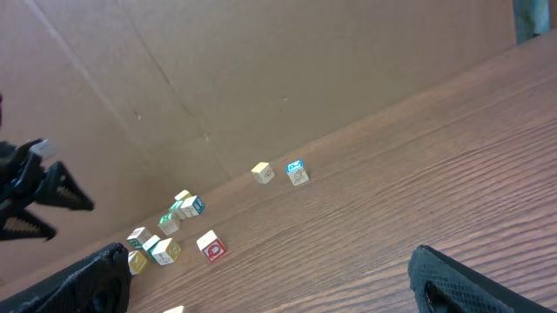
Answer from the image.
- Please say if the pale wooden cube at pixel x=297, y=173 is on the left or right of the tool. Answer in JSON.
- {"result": "right"}
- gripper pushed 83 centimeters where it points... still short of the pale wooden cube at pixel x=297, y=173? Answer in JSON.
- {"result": false}
